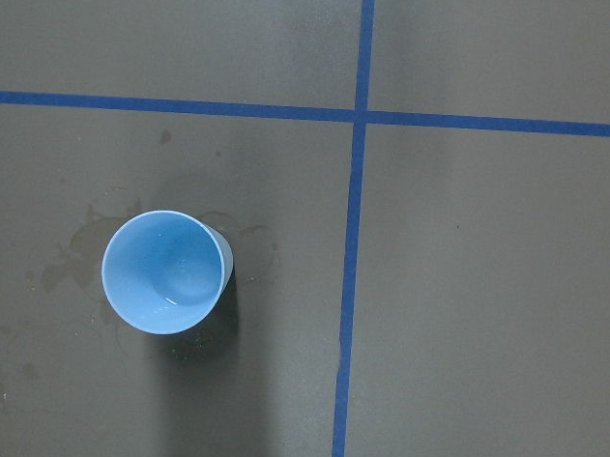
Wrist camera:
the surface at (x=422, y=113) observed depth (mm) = 355
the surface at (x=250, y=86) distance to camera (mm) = 358
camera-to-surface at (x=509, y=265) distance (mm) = 355
